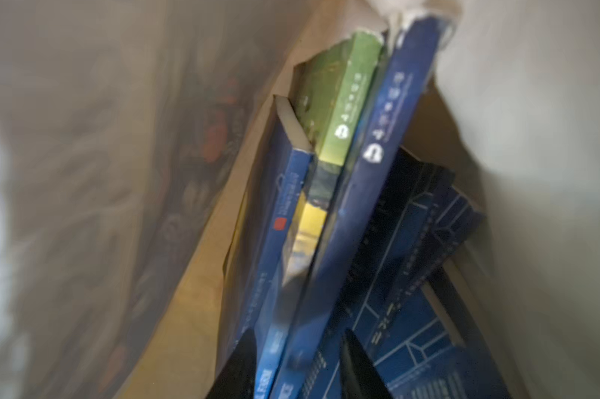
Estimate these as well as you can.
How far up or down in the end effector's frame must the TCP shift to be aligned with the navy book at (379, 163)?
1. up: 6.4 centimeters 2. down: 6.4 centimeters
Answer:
1
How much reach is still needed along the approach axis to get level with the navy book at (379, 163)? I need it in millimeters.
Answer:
7 millimeters
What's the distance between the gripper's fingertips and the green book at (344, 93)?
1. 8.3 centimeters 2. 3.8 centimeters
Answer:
1
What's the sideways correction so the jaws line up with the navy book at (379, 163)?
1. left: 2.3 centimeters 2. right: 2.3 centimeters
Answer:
2
